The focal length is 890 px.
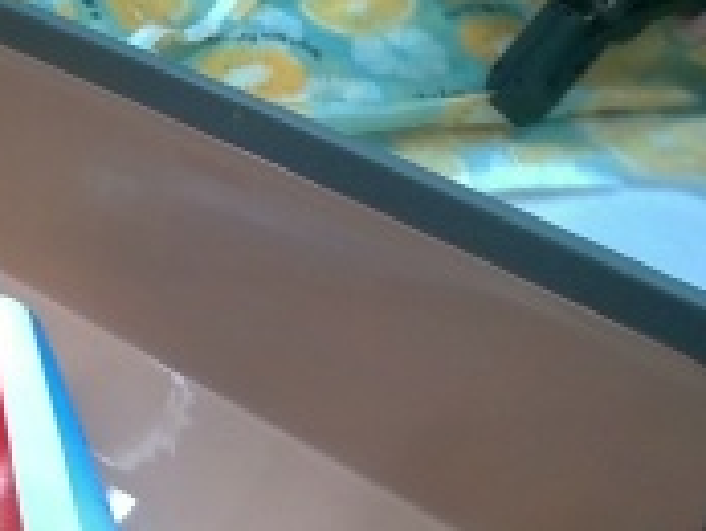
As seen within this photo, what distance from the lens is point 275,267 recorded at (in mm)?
201

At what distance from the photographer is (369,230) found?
0.600ft

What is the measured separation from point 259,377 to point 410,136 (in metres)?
0.15

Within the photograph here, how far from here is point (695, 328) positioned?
16.4 cm

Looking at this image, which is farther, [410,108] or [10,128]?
[410,108]

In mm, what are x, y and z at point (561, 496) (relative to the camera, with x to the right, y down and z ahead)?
(44, 51, 200)

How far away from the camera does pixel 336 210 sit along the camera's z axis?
0.605 ft

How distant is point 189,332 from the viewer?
22.9cm

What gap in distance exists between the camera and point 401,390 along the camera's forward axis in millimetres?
204

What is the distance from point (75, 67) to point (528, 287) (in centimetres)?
10.9

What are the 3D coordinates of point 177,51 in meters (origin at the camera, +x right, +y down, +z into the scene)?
(-0.073, -0.088, 0.365)

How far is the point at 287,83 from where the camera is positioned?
14.17 inches

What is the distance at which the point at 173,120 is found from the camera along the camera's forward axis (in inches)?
7.50

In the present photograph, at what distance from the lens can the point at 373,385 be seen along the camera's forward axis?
8.20 inches

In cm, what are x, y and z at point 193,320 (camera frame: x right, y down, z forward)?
(-4.1, 1.4, 22.5)

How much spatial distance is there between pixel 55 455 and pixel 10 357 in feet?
0.08

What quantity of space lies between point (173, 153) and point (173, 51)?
0.601 ft

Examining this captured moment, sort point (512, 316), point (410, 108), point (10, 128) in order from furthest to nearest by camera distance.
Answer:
point (410, 108) > point (10, 128) > point (512, 316)

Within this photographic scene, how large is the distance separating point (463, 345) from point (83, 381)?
0.348 feet

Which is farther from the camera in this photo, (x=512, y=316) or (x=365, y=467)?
(x=365, y=467)

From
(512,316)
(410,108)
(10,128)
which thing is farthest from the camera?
(410,108)

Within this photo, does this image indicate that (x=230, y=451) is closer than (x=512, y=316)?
No

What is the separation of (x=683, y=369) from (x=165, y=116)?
11.3 centimetres
